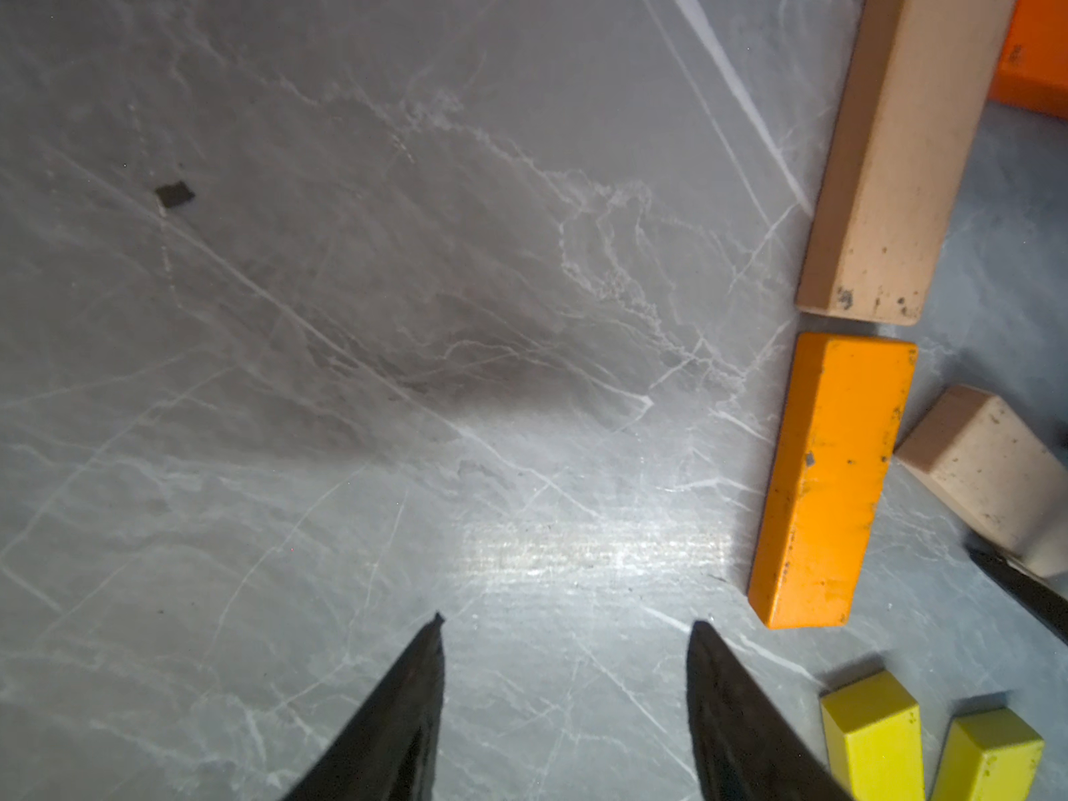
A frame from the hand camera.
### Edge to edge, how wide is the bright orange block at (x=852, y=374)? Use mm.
31

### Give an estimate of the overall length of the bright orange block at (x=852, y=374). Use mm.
86

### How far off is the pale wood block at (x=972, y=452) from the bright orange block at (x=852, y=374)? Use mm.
50

